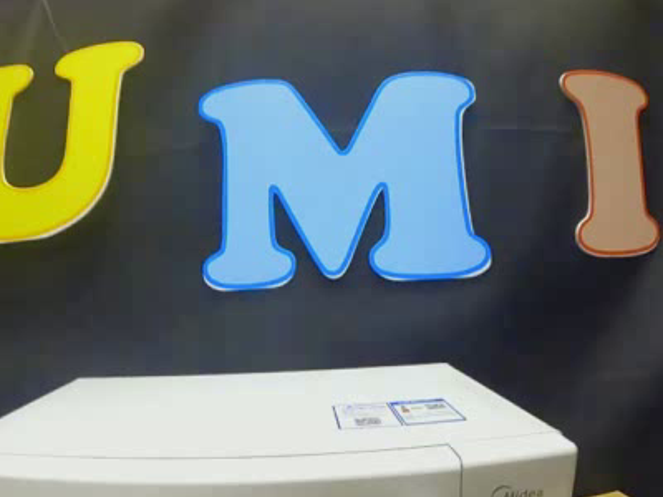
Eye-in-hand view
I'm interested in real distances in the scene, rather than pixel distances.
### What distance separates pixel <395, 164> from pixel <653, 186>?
36.4 cm

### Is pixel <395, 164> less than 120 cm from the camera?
yep

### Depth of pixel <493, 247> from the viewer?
Roughly 63.6 cm.

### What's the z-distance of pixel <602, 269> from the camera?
The depth is 63.7 cm.

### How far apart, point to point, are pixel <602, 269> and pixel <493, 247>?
15.4 cm or so.

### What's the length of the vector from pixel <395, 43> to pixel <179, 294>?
Just about 46.0 cm.

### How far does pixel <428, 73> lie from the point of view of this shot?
Maybe 66.8 cm.

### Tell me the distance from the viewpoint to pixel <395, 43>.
The depth is 67.6 cm.

